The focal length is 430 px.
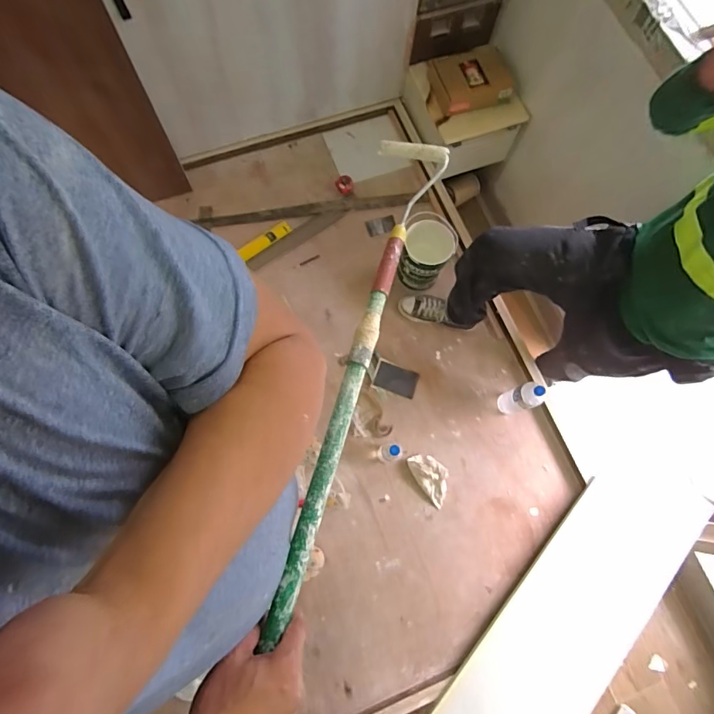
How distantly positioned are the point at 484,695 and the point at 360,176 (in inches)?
71.64

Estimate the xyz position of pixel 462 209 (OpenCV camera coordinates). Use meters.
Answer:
(0.545, -0.764, 2.238)

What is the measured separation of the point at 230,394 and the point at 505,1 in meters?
1.989

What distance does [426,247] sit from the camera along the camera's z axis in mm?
1602

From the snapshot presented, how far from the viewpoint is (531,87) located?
1610mm

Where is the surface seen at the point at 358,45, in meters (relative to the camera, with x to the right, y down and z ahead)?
(0.004, -1.021, 1.420)

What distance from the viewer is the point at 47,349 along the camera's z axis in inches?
7.40

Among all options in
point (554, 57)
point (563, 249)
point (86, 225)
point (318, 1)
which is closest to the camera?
point (86, 225)

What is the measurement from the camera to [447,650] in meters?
1.330

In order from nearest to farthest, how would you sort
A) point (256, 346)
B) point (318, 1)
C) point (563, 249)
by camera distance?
point (256, 346) < point (563, 249) < point (318, 1)

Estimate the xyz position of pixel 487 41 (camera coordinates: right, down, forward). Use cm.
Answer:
(50.5, -122.4, 168.1)

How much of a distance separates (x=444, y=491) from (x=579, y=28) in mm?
1534

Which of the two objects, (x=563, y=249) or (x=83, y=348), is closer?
(x=83, y=348)

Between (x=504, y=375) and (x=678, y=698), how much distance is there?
1363 millimetres

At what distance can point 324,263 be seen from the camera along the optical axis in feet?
5.414

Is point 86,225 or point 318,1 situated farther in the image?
point 318,1

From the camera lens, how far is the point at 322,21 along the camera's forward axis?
51.45 inches

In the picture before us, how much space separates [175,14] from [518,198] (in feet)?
4.464

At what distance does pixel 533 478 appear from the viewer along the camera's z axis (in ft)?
4.853

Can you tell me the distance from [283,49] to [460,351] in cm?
115.9

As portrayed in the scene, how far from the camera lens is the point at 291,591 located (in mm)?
455

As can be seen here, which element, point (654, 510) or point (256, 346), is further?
point (654, 510)

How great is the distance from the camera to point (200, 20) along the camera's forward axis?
1.237 metres
